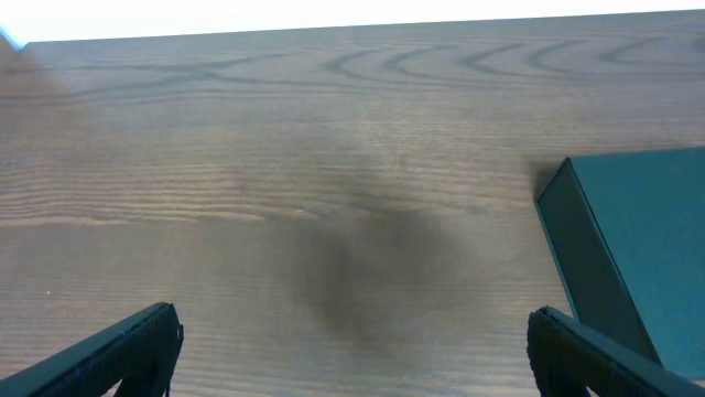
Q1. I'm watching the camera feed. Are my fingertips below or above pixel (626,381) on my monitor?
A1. above

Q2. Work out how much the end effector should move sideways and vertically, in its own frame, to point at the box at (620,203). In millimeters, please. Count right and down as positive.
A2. [220, 60]

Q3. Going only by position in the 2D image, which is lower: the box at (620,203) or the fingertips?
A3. the fingertips

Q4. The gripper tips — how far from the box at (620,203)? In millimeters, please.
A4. 298

